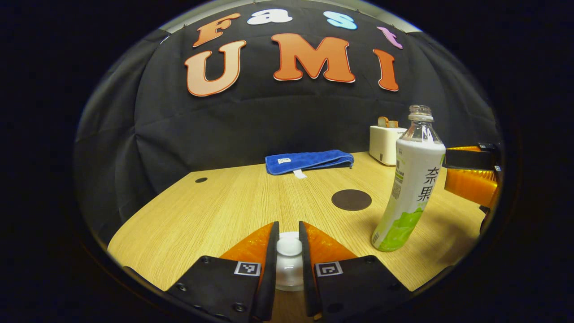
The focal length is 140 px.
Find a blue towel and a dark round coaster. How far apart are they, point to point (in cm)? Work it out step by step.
Blue towel: at (284, 163), depth ≈ 60.2 cm
Dark round coaster: at (351, 200), depth ≈ 30.8 cm
Gap across the image ≈ 19.6 cm
Depth gap = 60.2 − 30.8 = 29.4 cm
Total distance = √(gap across the image² + depth gap²) = √(19.6² + 29.4²) = 35.3 cm
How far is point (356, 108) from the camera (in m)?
0.55
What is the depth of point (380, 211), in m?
0.24
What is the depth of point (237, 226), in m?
0.26
